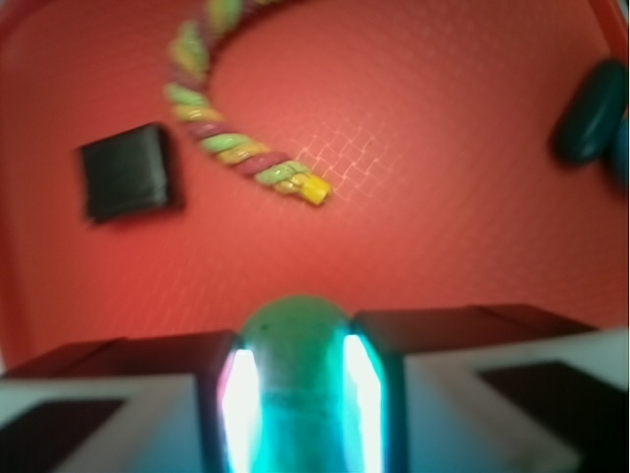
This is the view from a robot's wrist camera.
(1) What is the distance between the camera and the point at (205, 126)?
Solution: 162 mm
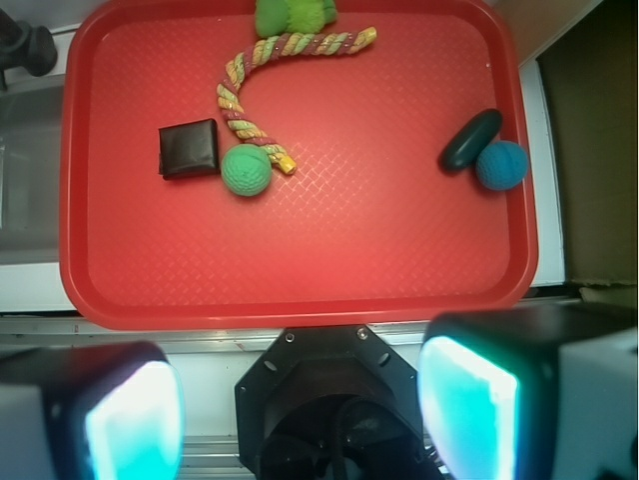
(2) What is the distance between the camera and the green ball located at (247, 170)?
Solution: 254 mm
